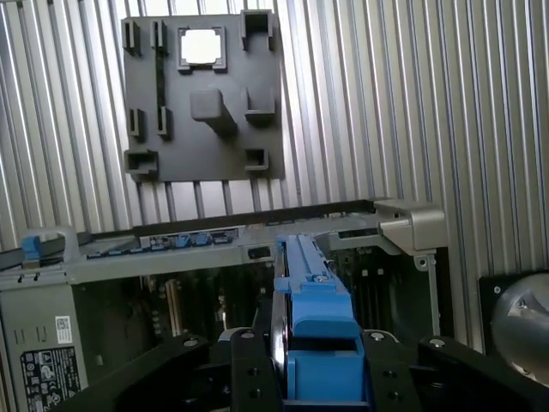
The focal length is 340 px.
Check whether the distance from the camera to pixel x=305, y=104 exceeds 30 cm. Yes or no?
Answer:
Yes
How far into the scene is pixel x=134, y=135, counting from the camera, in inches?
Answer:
Estimated at 17.0 in.
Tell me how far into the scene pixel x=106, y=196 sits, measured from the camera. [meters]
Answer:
Roughly 0.462 m.
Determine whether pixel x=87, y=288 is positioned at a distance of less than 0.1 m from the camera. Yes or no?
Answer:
No
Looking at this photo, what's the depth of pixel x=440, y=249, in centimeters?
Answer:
Roughly 31.8 cm.
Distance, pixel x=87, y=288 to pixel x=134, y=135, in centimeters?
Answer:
20.0 cm
